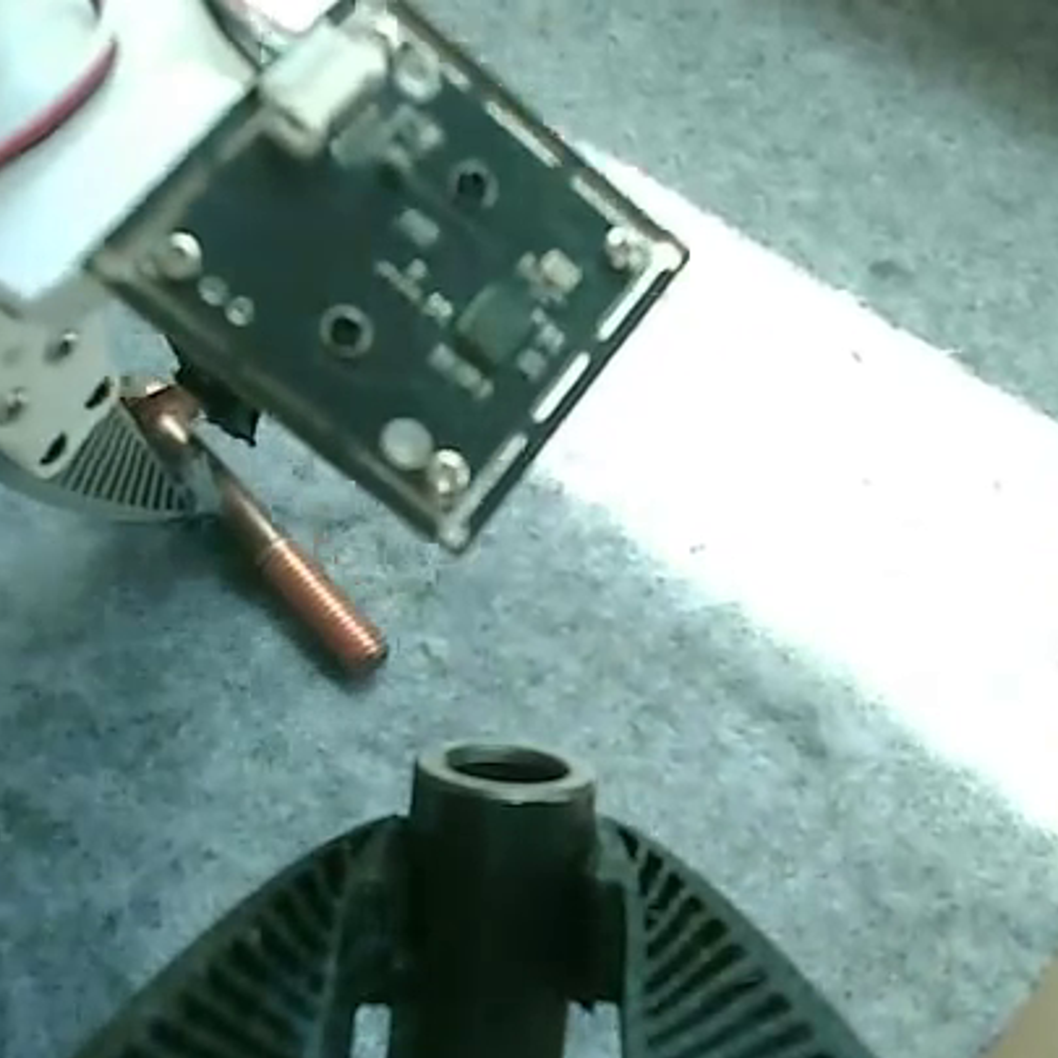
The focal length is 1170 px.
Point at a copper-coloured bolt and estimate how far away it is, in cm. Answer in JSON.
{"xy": [165, 411], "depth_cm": 21.5}
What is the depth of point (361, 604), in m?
0.227
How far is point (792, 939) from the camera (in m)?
0.207
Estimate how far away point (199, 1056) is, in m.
0.088
